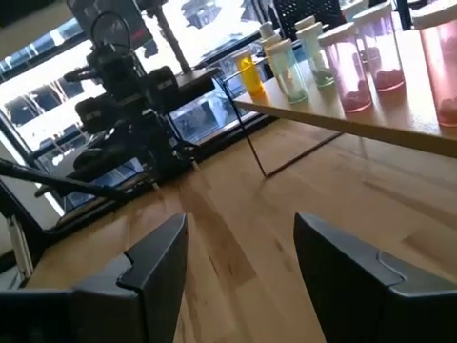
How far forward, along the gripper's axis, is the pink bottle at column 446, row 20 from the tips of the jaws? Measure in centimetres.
The fingertips would come level with the pink bottle at column 446, row 20 after a forward move of 6.8 cm.
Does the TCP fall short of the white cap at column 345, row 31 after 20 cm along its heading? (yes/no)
no
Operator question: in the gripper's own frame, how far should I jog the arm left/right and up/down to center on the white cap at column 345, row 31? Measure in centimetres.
The alignment correction needed for the white cap at column 345, row 31 in gripper coordinates is 8.1 cm to the right and 7.2 cm up.
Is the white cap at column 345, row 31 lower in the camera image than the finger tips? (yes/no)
No.
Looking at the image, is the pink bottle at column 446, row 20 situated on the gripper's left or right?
To bring the tool in line with the pink bottle at column 446, row 20, nudge it right.
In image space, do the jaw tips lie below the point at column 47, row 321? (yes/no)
No.
